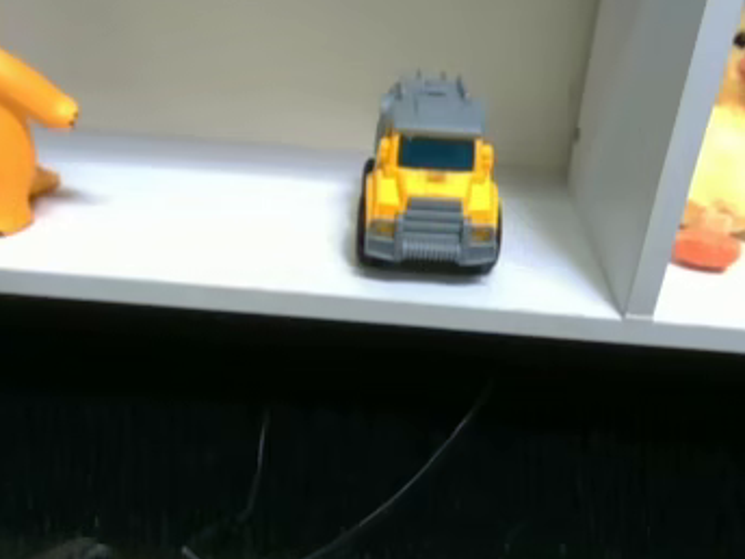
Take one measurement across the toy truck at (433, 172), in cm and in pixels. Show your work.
Physical size: about 5.4 cm
Opposite edges: (365, 168), (493, 176)
Size in the image = sqrt((493 - 365)^2 + (176 - 168)^2) = 128 px
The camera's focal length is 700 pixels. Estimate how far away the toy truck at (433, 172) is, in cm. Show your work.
Distance from the camera = focal length * physical size / size in the image = 700 * 5.4 / 128 = 29.5 cm
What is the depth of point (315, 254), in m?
0.32
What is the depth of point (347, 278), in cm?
30.6
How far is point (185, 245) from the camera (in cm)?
32.3
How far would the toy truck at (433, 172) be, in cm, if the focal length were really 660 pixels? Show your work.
Distance from the camera = focal length * physical size / size in the image = 660 * 5.4 / 128 = 27.8 cm
